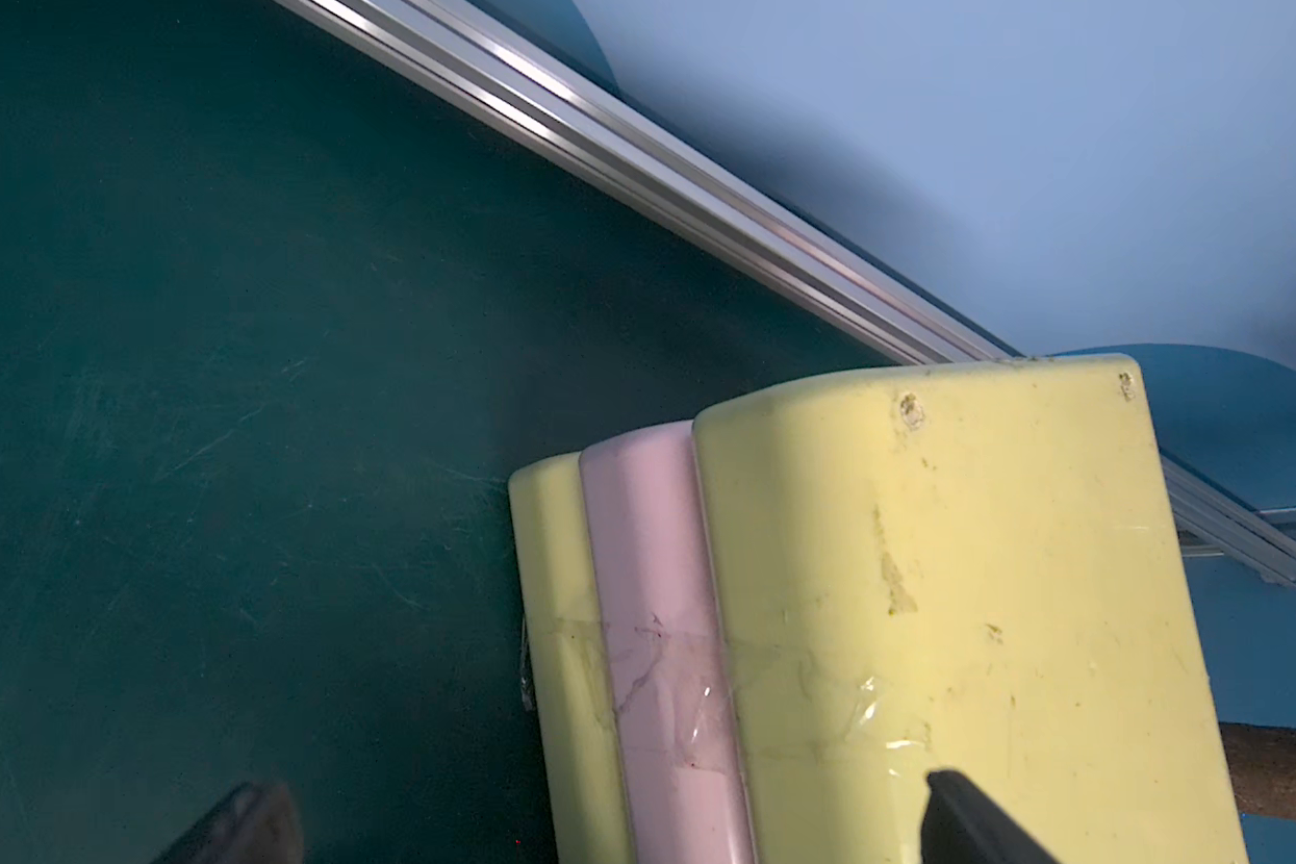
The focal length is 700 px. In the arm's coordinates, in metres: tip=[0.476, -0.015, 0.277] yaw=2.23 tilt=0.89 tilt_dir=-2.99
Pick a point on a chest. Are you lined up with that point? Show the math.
Chest: at (951, 632)
Going straight down, the gripper lands at: (308, 631)
Error right in the image ≈ 0.133 m
Error up in the image ≈ 0.007 m
Image right, in the arm's axes = (cos(yaw), sin(yaw)) = (cos(2.23), sin(2.23)) = (-0.612, 0.790)
Image up, in the arm's axes = (-sin(yaw), cos(yaw)) = (-0.790, -0.612)
Move = error right · image right + error up · image up = 0.133 · (-0.612, 0.790) + 0.007 · (-0.790, -0.612) = (-0.087, 0.101) m
Goal = tip + move = (0.476, -0.015) + (-0.087, 0.101) = (0.389, 0.086) m
Length of the move = √((-0.087)² + 0.101²) = 0.133 m
Lined up (within 0.02 m)? 0.133 ≥ 0.02, so no
